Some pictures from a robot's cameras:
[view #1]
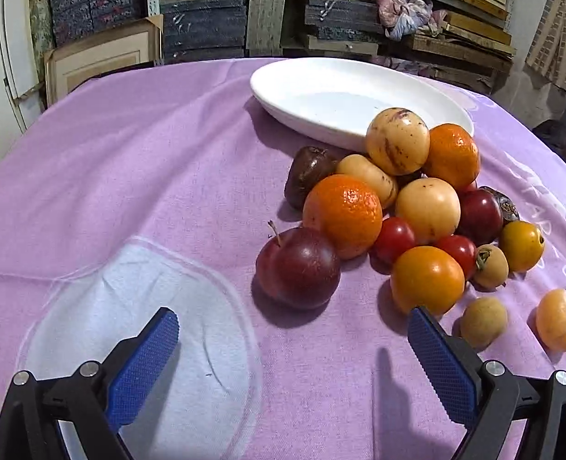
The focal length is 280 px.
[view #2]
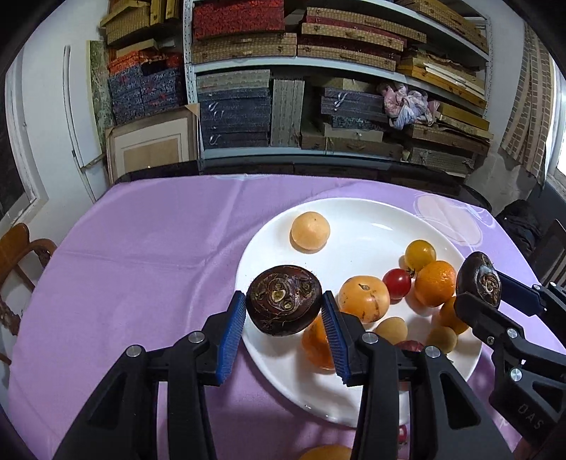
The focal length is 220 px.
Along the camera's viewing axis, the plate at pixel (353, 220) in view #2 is 10.7 inches out.
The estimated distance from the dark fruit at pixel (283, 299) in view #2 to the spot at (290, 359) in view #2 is 2.9 inches.
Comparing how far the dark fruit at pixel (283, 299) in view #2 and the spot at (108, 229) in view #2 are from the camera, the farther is the spot at (108, 229) in view #2.
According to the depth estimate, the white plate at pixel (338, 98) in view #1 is 12.8 inches from the camera.
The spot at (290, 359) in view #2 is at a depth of 5.9 inches.
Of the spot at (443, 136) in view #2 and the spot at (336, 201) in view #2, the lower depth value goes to the spot at (336, 201) in view #2.
